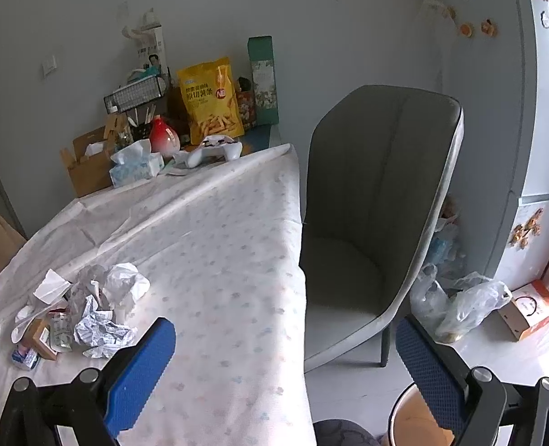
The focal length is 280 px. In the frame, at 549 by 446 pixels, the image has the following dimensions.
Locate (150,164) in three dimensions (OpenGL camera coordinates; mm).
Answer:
(-327, 156, -670)

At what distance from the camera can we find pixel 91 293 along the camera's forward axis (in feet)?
0.92

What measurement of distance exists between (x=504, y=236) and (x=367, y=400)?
29.37 inches

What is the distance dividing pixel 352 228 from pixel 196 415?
0.69 meters

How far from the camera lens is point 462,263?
970 millimetres

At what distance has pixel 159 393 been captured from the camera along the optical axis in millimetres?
200

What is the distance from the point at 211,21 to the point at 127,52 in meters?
0.39

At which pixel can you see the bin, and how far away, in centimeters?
(410,438), 47.3 centimeters

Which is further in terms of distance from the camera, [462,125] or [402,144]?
[402,144]

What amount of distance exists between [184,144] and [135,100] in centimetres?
28.4

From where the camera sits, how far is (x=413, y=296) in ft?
3.05

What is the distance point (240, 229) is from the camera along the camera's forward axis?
414mm

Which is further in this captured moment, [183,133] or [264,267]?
[183,133]

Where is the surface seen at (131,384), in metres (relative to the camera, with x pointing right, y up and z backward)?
(-0.045, -0.050, -0.068)

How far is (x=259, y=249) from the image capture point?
0.36m

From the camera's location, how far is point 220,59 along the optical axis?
77.1cm

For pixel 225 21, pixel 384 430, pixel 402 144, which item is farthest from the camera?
pixel 225 21

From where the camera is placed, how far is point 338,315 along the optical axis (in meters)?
0.60
